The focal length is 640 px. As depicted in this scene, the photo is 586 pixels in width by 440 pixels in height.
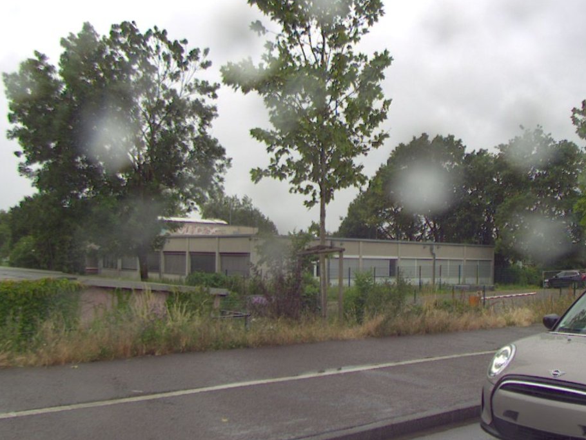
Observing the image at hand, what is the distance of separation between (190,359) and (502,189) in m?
62.5

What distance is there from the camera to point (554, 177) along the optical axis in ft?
202

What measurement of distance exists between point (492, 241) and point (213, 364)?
66.3m

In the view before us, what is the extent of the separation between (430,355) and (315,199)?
15.5 ft

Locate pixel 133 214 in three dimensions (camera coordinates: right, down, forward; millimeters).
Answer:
(-8043, -232, 32942)

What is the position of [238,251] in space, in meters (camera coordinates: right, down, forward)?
(-4.07, 2.33, 48.47)

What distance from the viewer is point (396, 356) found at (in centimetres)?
903

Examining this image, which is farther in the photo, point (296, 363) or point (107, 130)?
point (107, 130)

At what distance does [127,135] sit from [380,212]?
44189 mm

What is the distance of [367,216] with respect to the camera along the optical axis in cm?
7979

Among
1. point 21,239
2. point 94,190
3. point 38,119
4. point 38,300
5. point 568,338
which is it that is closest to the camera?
point 568,338

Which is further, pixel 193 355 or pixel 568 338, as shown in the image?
pixel 193 355

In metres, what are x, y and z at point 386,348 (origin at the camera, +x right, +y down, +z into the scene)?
(1.44, 1.90, 9.72)

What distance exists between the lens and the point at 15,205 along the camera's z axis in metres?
33.8

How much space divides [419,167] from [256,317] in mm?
64029

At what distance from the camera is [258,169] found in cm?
1202

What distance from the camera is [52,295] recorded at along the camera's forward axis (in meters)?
19.2

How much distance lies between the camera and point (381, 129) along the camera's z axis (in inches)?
507

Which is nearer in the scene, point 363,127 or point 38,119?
point 363,127

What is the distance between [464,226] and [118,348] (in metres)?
65.1

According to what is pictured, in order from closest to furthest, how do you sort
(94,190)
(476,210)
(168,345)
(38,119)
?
(168,345)
(38,119)
(94,190)
(476,210)

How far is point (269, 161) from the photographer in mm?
12155

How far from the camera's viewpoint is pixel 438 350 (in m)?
9.78
